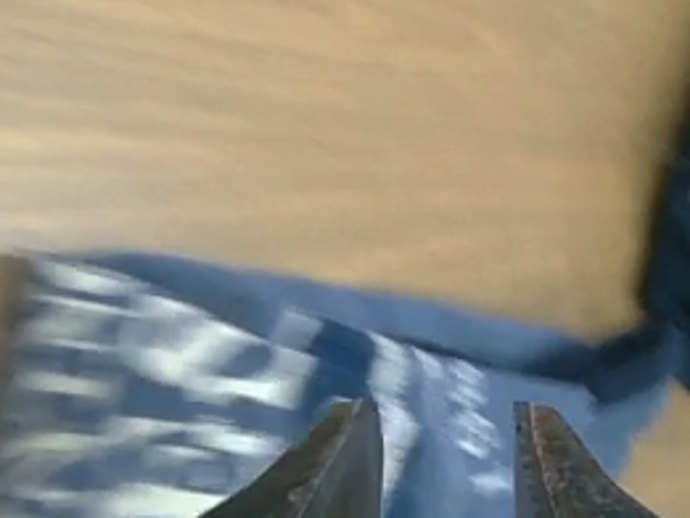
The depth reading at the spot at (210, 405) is 0.28 m.
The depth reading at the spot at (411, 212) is 0.37 m.
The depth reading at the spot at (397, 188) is 0.37 m.
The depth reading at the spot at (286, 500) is 0.10 m.
